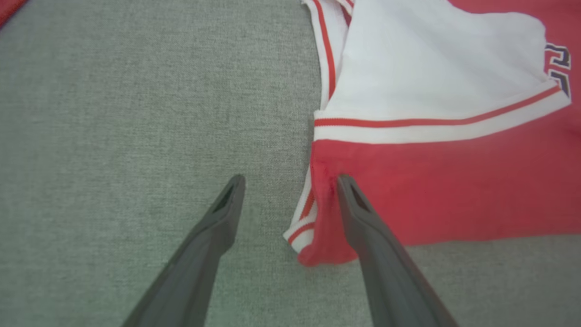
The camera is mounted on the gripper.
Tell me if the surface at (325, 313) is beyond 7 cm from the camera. yes
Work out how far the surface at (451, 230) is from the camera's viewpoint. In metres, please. Close to 0.125 m.
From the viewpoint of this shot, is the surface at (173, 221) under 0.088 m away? no
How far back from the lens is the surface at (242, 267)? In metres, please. Roughly 0.110 m from the viewpoint.
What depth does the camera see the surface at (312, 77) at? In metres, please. Depth: 0.137 m.
